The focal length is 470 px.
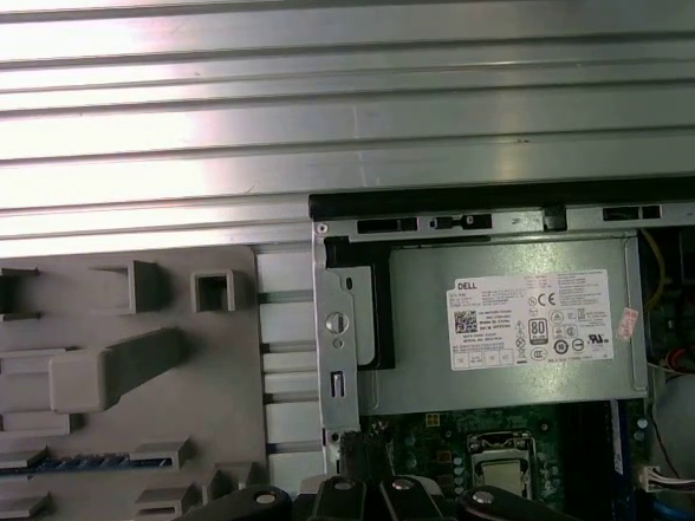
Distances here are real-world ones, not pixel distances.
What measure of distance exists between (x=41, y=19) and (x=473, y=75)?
1.161 ft

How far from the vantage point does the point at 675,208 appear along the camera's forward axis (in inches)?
8.50

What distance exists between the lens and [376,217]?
0.21m

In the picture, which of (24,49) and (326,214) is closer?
(326,214)

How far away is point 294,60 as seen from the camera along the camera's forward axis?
0.38 meters

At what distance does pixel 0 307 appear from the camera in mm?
348

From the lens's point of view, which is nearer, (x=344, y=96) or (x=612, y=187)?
(x=612, y=187)

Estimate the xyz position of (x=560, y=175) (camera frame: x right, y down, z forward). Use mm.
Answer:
(173, -69, 385)

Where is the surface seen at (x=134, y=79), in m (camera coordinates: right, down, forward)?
(-0.173, -0.146, 0.374)

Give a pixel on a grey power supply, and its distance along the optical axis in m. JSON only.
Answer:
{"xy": [501, 323], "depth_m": 0.219}

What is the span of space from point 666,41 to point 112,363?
0.47 m

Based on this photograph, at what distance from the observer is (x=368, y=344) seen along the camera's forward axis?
0.671ft

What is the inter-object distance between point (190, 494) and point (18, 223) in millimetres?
254

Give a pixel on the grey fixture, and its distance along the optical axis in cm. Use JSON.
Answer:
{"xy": [112, 371], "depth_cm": 23.2}

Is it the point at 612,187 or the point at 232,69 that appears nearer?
the point at 612,187

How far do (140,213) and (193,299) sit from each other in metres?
0.10

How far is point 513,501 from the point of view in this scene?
0.337ft

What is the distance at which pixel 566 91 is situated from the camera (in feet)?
1.27

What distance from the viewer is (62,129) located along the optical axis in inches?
14.56
